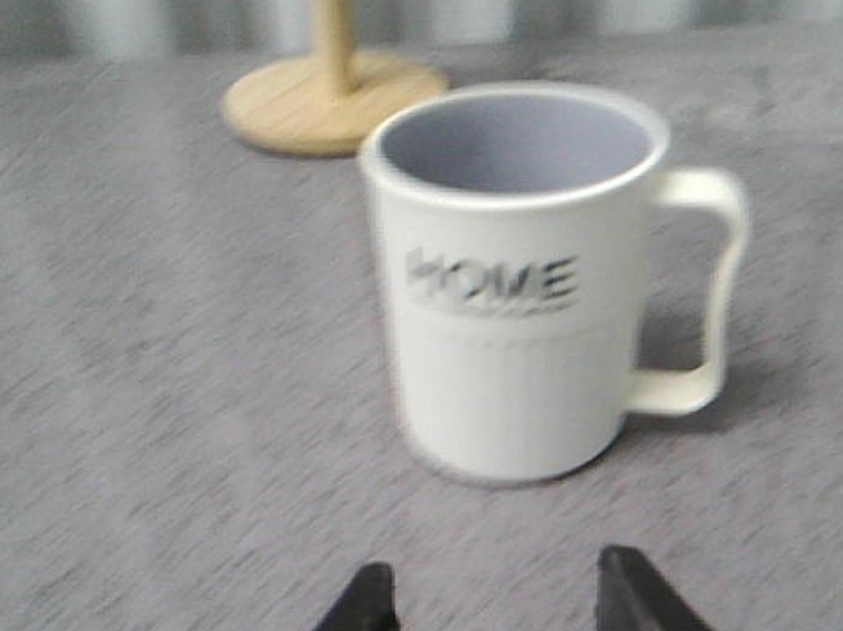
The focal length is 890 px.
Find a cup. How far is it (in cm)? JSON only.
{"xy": [517, 280], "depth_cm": 23.1}
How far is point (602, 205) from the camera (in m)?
0.224
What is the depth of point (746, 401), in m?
0.309
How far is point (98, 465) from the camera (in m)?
0.293
